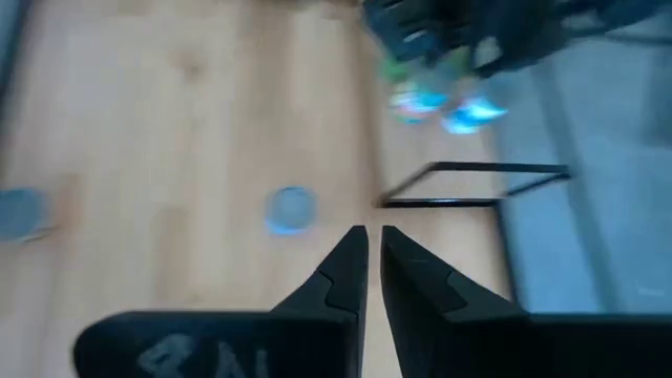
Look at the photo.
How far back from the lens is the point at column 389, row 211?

54.0 cm

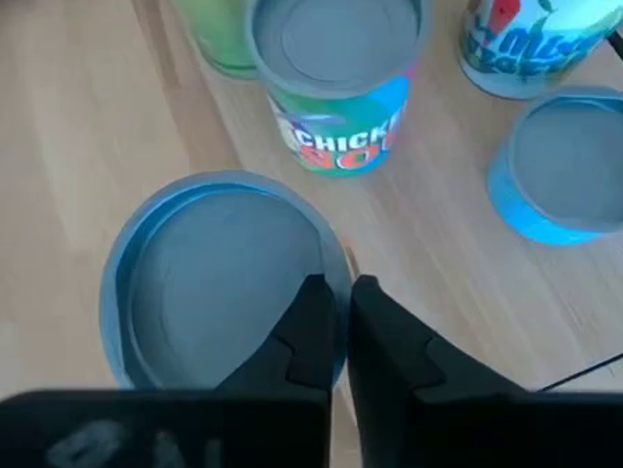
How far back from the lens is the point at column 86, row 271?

27.9 cm

